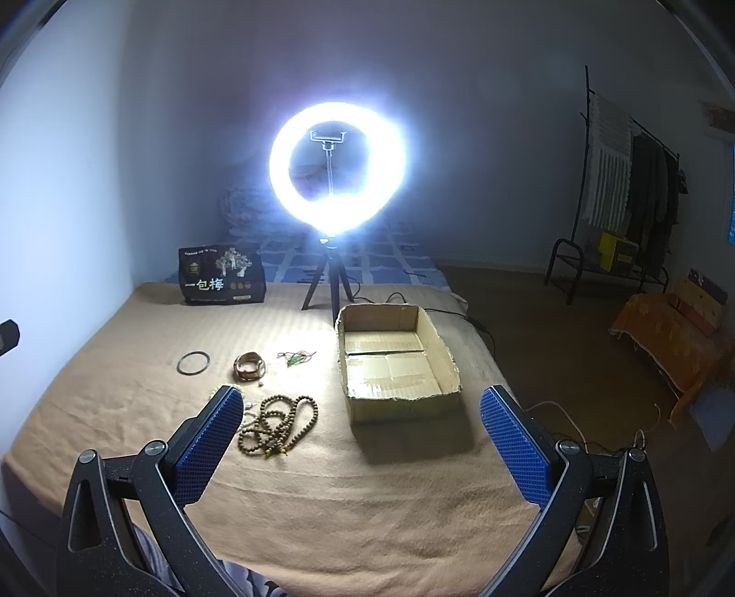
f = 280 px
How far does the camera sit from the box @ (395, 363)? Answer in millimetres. Approx. 513 millimetres
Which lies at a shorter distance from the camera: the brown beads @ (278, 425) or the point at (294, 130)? The brown beads @ (278, 425)
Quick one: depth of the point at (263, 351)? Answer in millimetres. Approx. 532 millimetres
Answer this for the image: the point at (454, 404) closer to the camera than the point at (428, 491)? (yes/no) No
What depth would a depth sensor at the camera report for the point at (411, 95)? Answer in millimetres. Approx. 1408 millimetres
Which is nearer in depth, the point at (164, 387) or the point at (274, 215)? The point at (164, 387)
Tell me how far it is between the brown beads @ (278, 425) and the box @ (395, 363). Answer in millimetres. Approx. 239 millimetres
